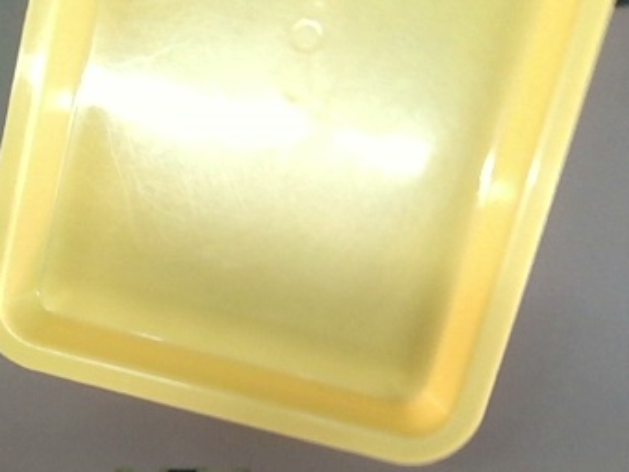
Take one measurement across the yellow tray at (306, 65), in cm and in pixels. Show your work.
True size ≈ 26.3 cm
Edges: (25, 32), (560, 165)
Size in the image = √((560 - 25)² + (165 - 32)²) = 551 px
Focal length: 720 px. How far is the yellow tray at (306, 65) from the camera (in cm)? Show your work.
Depth = focal length · true size / size in the image = 720 · 26.3 / 551 = 34.4 cm
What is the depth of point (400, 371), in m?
0.382
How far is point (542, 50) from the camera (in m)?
0.345
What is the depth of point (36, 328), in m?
0.375
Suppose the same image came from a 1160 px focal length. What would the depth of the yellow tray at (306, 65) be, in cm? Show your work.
Depth = focal length · true size / size in the image = 1160 · 26.3 / 551 = 55.4 cm
